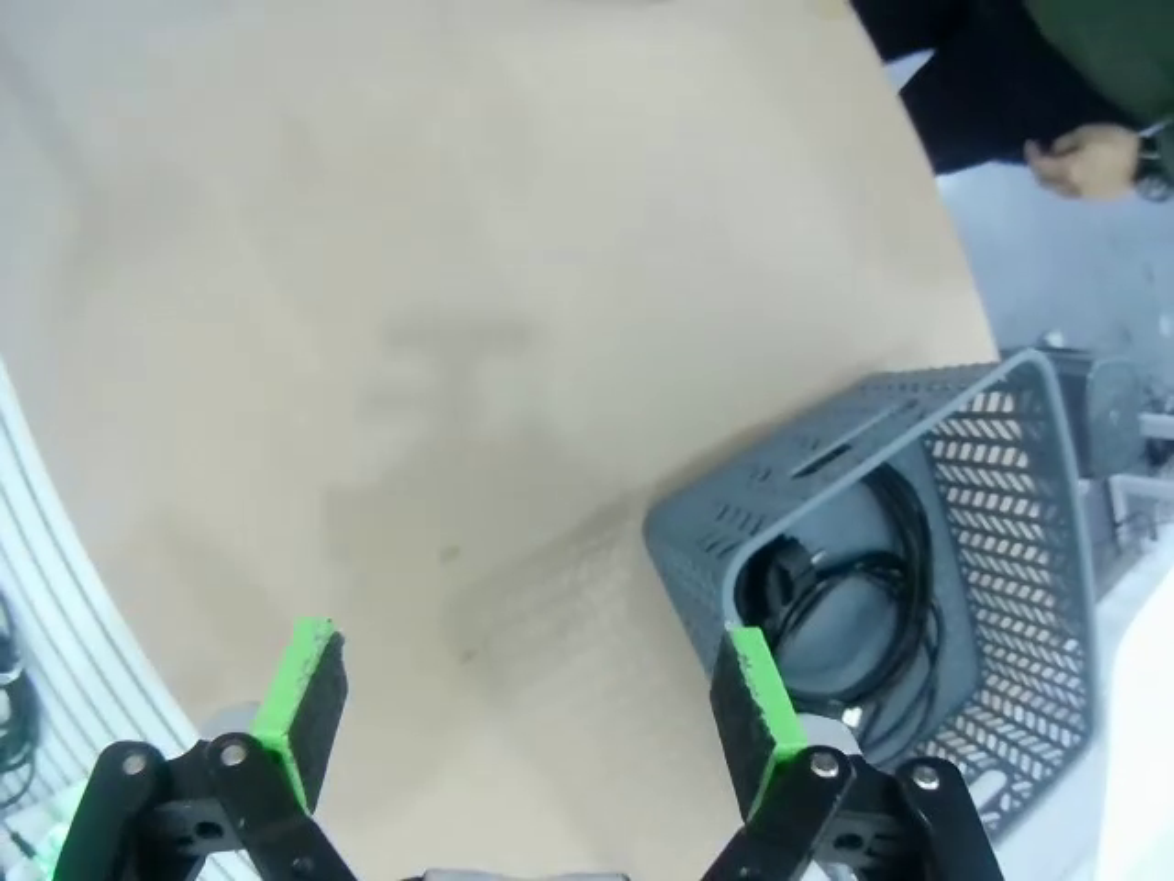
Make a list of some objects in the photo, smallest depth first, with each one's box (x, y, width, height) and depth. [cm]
1. gray plastic basket: [646, 351, 451, 484]; 35.6 cm
2. black cable: [739, 464, 204, 300]; 36.2 cm

